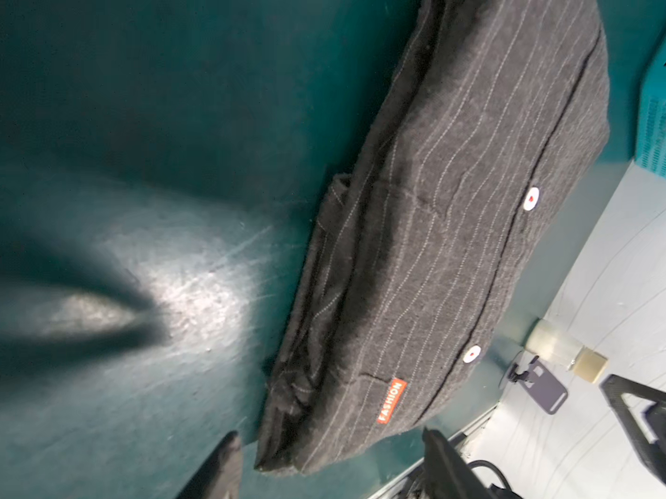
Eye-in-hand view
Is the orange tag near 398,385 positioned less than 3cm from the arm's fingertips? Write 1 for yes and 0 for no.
0
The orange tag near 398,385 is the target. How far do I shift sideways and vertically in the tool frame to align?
3.3cm right and 2.5cm down
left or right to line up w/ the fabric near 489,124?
right
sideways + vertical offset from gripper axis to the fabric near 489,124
5.9cm right and 8.2cm up
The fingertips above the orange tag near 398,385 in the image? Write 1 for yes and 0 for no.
0
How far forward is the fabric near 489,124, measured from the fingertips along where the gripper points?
roughly 6.5cm
